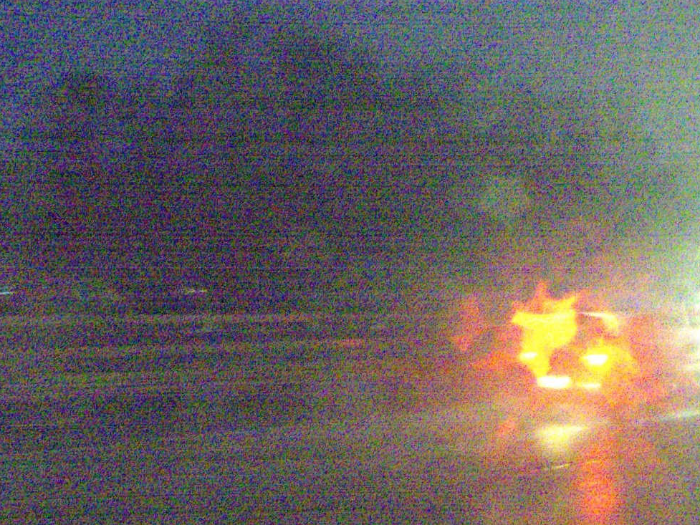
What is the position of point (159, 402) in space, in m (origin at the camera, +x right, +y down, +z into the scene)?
(-2.77, 1.97, 10.55)

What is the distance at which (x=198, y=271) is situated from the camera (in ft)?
149

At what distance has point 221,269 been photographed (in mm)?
43909

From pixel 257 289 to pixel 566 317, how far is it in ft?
118

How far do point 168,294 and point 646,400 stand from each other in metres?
39.7

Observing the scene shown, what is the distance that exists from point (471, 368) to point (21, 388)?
5624mm

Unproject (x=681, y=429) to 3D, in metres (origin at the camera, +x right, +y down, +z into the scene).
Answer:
(3.81, 1.84, 7.75)

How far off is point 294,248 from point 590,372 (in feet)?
115

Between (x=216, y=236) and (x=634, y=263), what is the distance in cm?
3240

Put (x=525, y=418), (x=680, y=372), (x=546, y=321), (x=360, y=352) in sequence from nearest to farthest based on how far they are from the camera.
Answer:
(x=525, y=418) → (x=546, y=321) → (x=680, y=372) → (x=360, y=352)

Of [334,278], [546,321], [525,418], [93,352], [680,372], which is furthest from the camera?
[334,278]

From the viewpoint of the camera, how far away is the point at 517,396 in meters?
7.91

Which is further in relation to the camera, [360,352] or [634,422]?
[360,352]

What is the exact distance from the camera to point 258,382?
10595 mm

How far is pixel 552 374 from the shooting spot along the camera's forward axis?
8174 mm

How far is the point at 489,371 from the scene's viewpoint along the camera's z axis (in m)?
8.31

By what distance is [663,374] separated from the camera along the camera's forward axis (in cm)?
910

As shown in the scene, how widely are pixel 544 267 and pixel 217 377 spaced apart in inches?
1483

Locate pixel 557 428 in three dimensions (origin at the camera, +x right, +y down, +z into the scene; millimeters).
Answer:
(2445, 1880, 8071)

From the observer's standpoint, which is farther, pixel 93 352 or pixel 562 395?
pixel 93 352

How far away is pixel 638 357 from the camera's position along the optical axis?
8786mm

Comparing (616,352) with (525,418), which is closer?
(525,418)

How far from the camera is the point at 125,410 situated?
10.1 m
